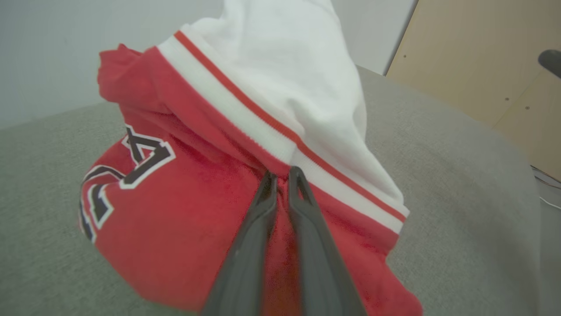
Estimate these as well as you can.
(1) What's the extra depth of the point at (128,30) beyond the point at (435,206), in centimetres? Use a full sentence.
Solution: Behind the point at (435,206), at a greater camera distance, sits the point at (128,30), by 13.1 centimeters.
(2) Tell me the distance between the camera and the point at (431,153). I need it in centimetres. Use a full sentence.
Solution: From where the picture was taken, the point at (431,153) is about 28.0 centimeters away.
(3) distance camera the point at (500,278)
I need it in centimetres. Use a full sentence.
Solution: The camera depth at the point at (500,278) is 17.0 centimeters.
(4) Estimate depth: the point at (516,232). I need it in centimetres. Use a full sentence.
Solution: The distance from the camera to the point at (516,232) is 21.2 centimeters.
